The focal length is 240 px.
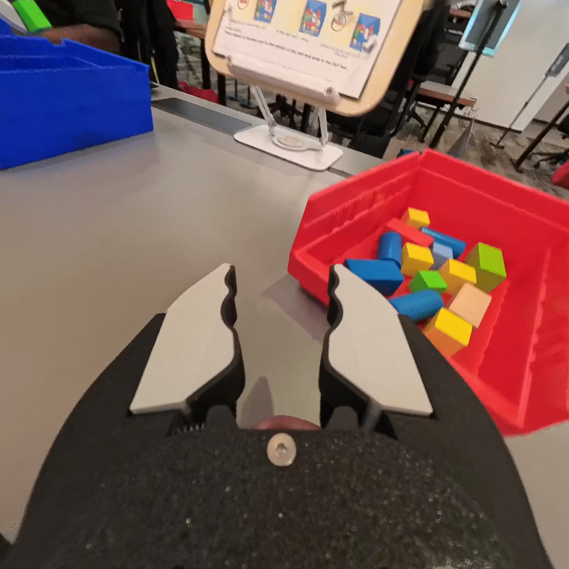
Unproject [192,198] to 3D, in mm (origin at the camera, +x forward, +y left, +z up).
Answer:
(354, 136, 127)

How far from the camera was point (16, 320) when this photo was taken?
0.196 m

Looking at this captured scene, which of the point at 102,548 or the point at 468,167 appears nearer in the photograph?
the point at 102,548

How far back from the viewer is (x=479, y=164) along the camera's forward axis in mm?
3080

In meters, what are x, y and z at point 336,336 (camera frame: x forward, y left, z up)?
(0.081, -0.018, -0.018)

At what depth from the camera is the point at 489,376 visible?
21.0cm

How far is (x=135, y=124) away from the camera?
1.484ft

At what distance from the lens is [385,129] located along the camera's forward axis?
1.471 m

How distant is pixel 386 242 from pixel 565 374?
0.194 m

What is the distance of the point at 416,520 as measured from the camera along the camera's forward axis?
41 mm

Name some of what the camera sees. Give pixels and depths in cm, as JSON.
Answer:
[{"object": "red bin", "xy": [354, 197], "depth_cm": 25.9}, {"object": "green block", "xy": [30, 15], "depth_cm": 31.0}, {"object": "tilted sign board", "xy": [308, 46], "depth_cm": 38.3}, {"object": "blue bin", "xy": [70, 92], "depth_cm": 34.3}]

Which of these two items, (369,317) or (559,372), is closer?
(369,317)

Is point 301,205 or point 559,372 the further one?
point 301,205

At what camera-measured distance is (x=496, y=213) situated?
0.327 meters

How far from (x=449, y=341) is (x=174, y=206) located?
1.194ft

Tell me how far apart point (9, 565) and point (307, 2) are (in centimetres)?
59.6

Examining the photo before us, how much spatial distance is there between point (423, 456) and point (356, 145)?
1666mm

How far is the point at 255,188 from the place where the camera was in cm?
40.3
